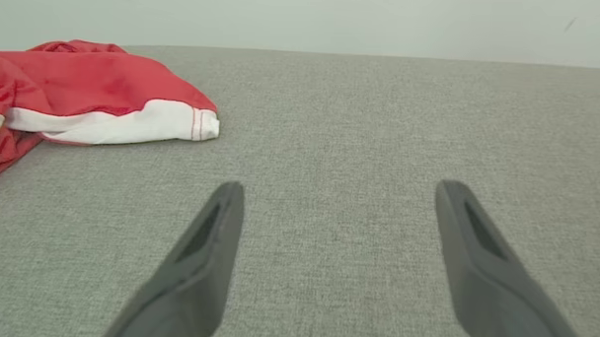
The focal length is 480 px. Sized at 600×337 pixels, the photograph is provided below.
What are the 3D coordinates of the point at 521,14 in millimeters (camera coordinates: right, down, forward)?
(279, -196, 584)

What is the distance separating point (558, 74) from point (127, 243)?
1.258ft

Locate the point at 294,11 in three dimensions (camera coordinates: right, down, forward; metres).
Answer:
(-0.006, -0.201, 0.613)

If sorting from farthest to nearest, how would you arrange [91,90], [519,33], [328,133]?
[519,33]
[91,90]
[328,133]

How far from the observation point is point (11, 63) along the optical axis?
1.144 ft

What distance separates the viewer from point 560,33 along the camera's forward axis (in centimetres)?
59.0

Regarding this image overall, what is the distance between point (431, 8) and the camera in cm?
59.3

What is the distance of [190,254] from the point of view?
8.8 centimetres

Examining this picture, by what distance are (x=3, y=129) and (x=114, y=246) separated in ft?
0.420

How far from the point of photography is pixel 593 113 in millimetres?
341

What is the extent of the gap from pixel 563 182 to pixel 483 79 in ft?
0.528

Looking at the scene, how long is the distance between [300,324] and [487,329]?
0.135 metres

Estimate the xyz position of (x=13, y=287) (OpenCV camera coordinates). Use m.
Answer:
(-0.133, 0.055, 0.225)

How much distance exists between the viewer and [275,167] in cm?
28.7

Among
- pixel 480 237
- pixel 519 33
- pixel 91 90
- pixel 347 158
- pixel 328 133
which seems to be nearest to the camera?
pixel 480 237

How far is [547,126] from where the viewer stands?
32.1 cm

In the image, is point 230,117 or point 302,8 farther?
point 302,8

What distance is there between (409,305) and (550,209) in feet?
0.350

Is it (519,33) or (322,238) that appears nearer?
(322,238)

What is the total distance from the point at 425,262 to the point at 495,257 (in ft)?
0.482

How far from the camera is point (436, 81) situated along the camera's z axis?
0.398 metres

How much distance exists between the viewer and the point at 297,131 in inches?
12.62

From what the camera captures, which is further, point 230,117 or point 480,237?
point 230,117
